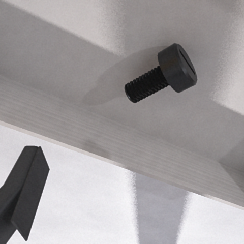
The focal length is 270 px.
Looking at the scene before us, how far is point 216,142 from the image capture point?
0.777 feet

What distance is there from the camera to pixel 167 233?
0.38 meters

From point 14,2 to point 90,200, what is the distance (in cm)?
24.0

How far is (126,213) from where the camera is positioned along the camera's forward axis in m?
0.35

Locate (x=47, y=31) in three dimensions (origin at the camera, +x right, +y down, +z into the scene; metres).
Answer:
(-0.050, -0.061, 0.184)

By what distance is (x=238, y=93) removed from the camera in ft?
0.65

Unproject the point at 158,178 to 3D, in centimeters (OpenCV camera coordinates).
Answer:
(3.0, 4.5, 21.1)

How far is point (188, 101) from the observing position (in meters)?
0.21

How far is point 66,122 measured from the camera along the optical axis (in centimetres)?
20.8

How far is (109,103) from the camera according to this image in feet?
0.72

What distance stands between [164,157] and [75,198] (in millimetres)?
158

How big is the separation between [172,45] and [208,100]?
2.52 inches

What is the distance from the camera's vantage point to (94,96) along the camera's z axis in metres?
0.22

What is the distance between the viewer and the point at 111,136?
218mm

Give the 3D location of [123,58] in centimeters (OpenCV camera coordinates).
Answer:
(0.1, -4.6, 19.0)
